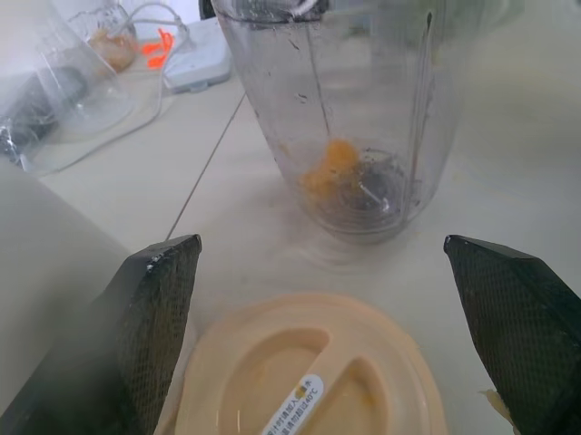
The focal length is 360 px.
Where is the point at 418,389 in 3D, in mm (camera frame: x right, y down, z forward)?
(59, 78, 163)

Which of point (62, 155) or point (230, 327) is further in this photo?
point (62, 155)

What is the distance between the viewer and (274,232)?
0.272m

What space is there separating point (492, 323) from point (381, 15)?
0.101 meters

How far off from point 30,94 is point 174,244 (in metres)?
0.502

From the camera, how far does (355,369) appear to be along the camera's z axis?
174mm

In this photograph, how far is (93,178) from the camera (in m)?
0.372

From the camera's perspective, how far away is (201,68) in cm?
44.7

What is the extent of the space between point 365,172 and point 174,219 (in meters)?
0.182

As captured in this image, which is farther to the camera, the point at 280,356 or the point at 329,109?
the point at 280,356

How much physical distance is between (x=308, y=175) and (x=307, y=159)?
0.044ft

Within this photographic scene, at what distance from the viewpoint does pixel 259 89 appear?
0.534 feet

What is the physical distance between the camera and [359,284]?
0.744 ft

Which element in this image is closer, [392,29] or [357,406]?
[392,29]

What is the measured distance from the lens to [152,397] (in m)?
0.068

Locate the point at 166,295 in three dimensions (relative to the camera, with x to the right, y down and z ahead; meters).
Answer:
(-0.025, 0.016, 0.074)

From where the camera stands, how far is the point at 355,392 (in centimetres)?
17.0

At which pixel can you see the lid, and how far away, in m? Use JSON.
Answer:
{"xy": [310, 376], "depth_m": 0.169}
